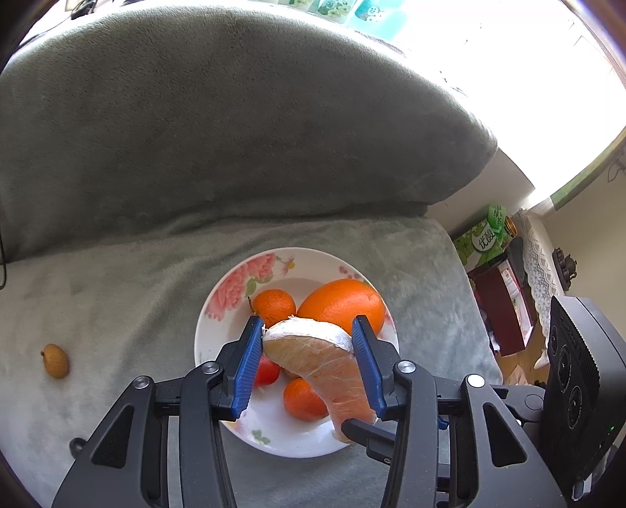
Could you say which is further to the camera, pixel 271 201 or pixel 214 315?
pixel 271 201

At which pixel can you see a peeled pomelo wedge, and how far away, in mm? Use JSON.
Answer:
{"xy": [316, 363], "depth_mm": 114}

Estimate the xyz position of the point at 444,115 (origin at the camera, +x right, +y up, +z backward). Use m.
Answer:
(0.138, 0.147, -0.184)

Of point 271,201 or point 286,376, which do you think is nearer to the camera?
point 286,376

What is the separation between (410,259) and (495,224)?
464mm

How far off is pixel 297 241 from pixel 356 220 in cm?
9.5

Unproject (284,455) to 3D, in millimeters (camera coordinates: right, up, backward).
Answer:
(-18, -142, -131)

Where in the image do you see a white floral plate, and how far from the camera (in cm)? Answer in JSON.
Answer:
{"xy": [231, 297], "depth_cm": 18.0}

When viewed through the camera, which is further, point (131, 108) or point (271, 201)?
point (271, 201)

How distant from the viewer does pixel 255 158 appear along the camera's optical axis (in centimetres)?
18.4

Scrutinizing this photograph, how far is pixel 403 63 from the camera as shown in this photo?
13.9 centimetres

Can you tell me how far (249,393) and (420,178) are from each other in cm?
30.9

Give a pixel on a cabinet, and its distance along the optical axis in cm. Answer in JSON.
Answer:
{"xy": [497, 281], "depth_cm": 58.3}

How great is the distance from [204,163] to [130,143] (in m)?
0.07

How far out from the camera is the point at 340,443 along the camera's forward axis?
5.96 inches

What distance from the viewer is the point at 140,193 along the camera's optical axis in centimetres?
16.5

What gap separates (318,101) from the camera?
5.82 inches

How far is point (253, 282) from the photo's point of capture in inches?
7.67

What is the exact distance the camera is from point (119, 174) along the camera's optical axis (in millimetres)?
135

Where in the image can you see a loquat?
(56, 359)

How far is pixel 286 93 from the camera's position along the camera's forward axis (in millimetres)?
135
